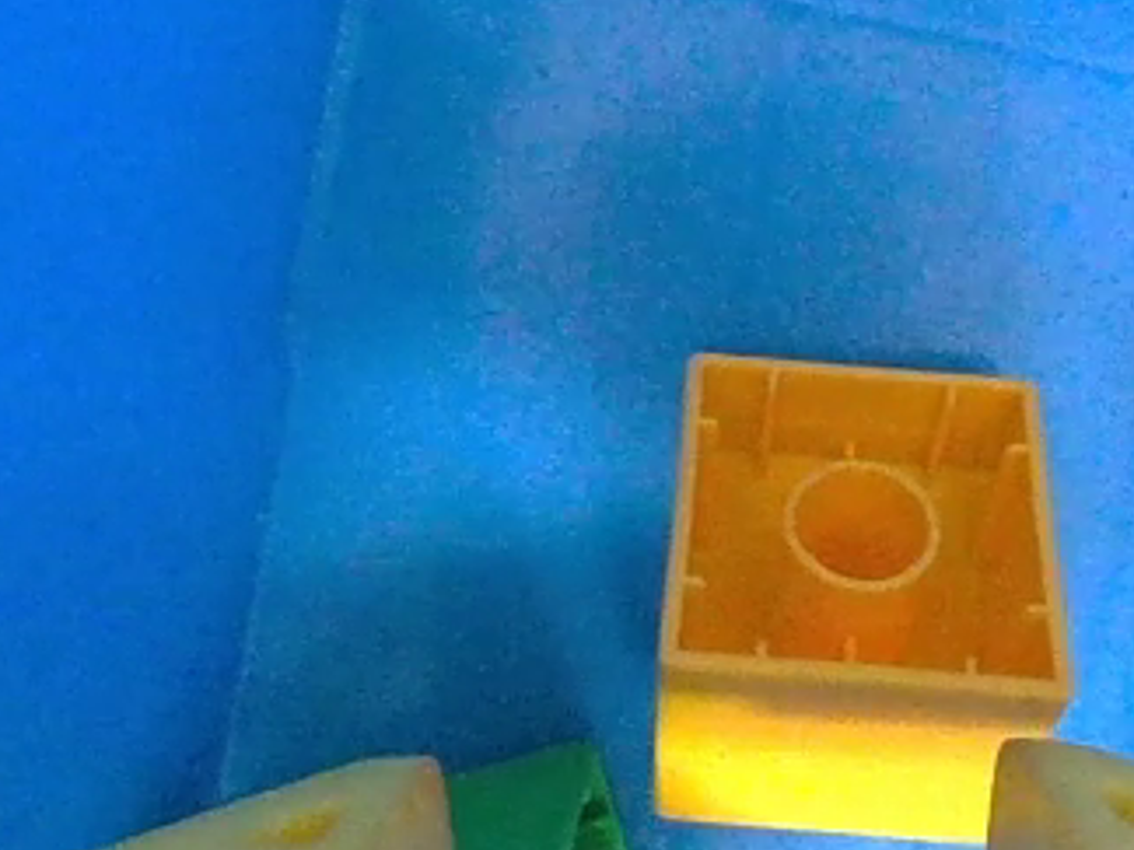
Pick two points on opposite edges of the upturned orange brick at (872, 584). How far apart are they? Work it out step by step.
Physical size ≈ 4.1 cm
Opposite edges: (852, 832), (890, 369)
Size in the image = sqrt((890 - 852)^2 + (832 - 369)^2) = 465 px
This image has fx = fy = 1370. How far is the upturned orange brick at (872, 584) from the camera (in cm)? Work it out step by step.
Depth = focal length * physical size / size in the image = 1370 * 4.1 / 465 = 12.1 cm
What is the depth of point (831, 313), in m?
0.13
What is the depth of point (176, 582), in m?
0.12
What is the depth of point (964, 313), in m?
0.13
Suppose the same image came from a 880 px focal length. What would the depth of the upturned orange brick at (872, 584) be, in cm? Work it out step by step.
Depth = focal length * physical size / size in the image = 880 * 4.1 / 465 = 7.8 cm
